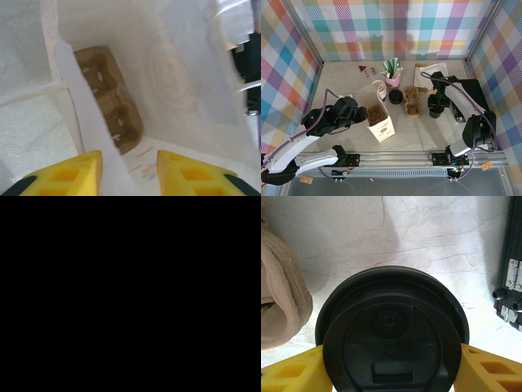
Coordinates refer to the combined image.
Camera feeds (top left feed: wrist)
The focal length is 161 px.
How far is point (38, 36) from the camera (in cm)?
31.3
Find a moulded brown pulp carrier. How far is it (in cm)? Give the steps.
Location: (110, 102)
Endpoints: (89, 47), (135, 146)
Apparent span = √((135 − 89)² + (146 − 47)²) = 109 px
Real span ≈ 21.3 cm
Distance from the camera = focal length × real span / apparent span = 161 × 21.3 / 109 = 31.5 cm
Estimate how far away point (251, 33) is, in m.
0.516
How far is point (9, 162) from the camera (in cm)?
27.4
